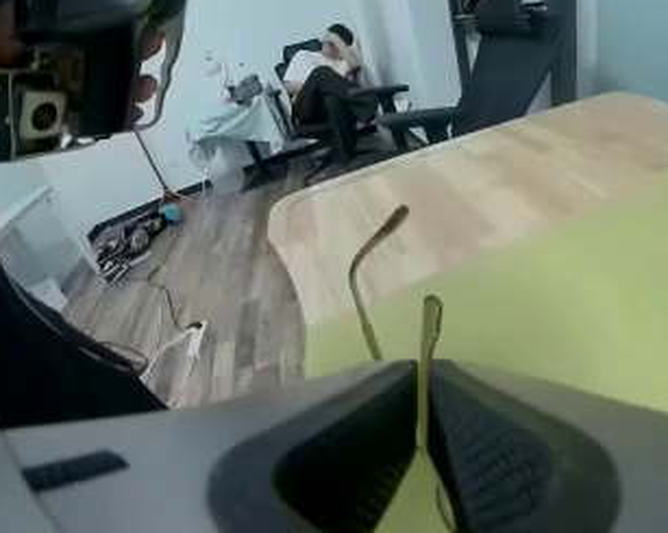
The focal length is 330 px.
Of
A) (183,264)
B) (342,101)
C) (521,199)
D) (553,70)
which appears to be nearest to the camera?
(521,199)

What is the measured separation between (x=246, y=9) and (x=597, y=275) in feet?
9.258

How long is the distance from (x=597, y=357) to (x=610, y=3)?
3.929 ft

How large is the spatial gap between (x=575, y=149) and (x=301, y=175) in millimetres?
2314

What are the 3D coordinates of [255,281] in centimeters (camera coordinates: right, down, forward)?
(-38.9, 8.0, 169.0)

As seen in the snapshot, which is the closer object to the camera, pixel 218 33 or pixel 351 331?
pixel 351 331

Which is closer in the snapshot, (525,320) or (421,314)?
(525,320)

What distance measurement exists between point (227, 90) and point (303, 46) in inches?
26.08

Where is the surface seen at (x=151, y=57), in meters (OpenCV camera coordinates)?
(-0.109, -0.108, 0.156)

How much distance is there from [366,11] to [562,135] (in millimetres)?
2187

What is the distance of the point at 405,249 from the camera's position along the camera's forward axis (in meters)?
0.345

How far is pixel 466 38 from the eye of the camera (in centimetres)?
151.0

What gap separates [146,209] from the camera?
2928mm

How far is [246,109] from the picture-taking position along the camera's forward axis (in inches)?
83.44

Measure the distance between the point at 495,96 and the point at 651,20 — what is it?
0.578 meters

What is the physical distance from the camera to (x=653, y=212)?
0.778 feet

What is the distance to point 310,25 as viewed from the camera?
215.0cm

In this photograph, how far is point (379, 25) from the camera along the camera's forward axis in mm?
1962

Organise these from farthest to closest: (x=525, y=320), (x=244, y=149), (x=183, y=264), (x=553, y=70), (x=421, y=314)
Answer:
1. (x=244, y=149)
2. (x=183, y=264)
3. (x=553, y=70)
4. (x=421, y=314)
5. (x=525, y=320)

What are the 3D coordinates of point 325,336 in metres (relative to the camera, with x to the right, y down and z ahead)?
(-0.008, 0.061, 0.297)

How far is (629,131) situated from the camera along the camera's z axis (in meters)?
0.353

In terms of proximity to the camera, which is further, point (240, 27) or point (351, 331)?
point (240, 27)

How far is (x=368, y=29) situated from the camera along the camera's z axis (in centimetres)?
197.6
